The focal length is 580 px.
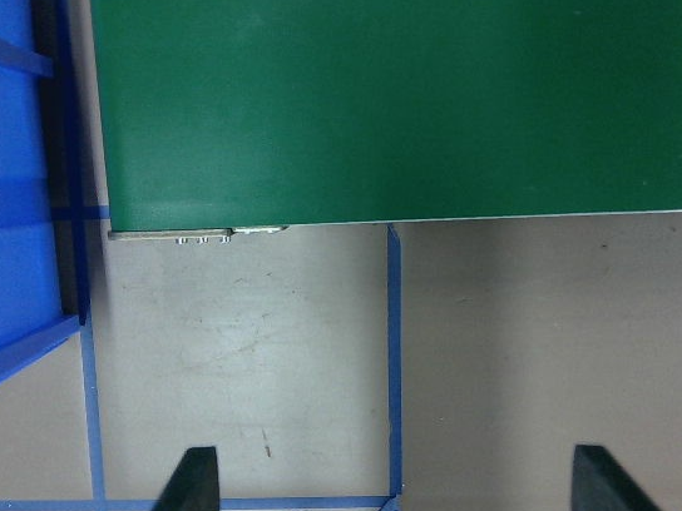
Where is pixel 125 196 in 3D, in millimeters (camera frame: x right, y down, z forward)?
(-137, -38, 373)

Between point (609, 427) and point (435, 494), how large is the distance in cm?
14.9

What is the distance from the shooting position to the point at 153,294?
0.453m

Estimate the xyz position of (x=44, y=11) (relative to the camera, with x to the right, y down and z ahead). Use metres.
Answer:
(-0.216, -0.178, 0.426)

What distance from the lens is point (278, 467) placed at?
1.546 feet

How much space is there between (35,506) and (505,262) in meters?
0.426

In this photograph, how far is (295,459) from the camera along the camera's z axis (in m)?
0.470

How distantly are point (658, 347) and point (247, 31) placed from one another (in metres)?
0.381

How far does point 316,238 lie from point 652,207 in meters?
0.231

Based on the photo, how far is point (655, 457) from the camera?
46.1 centimetres

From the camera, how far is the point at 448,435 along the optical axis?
46.3 cm

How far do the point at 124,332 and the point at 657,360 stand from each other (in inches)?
16.41

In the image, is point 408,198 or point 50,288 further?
point 50,288

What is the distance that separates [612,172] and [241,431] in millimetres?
334

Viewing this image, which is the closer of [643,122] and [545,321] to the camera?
[643,122]

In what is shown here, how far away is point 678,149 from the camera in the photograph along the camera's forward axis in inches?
14.15

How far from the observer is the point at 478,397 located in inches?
18.03

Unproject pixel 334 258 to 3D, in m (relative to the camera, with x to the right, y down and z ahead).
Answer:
(-0.005, 0.002, 0.445)

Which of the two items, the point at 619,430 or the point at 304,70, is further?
the point at 619,430

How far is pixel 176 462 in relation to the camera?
18.71 inches

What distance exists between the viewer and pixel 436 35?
1.164 ft
